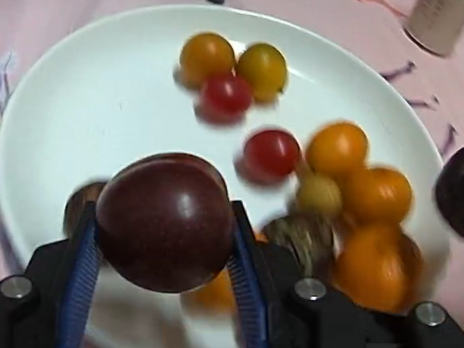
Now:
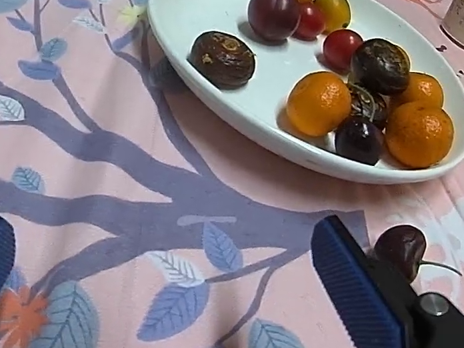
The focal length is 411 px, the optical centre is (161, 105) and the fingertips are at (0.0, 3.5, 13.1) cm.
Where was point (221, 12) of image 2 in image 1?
[112, 106]
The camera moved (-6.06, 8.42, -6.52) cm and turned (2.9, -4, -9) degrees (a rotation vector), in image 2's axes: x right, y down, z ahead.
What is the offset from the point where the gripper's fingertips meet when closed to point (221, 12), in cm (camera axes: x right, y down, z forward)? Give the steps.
In image 1: (112, 106)
Lens distortion: small
Without the rotation = (112, 106) rotated by (-2.9, 4, 9) degrees = (140, 121)
Disparity in y = 121 - 12 = 109 px
Pixels from centre = 121 - 105 = 16 px
Depth = (focal length * move down - pixels from centre * move ahead) / disparity = (411 * 8.42 - 16 * (-6.52)) / 109 = (3460.62 - (-104.32)) / 109 = 3564.94 / 109 = 32.7 cm
Right of the camera: about 4.9 cm
Down from the camera: about -7.6 cm
Offset = (right, down, depth) - fingertips = (4.9, -7.6, 32.7) - (0.0, 3.5, 13.1) = (4.9, -11.1, 19.6) cm
Would closing now pinch that exact spot? no
